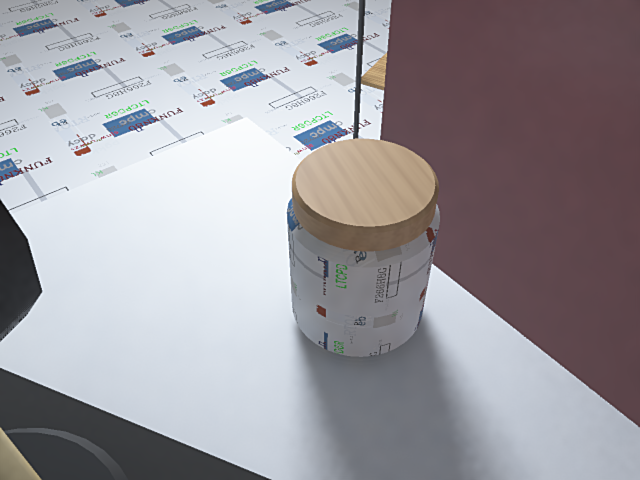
The z-distance from the camera to pixel (x=368, y=237) is 24.9 cm.
The z-distance from the camera to pixel (x=411, y=307) is 29.2 cm.
The z-distance from the camera to the jar at (x=361, y=244) is 25.2 cm.
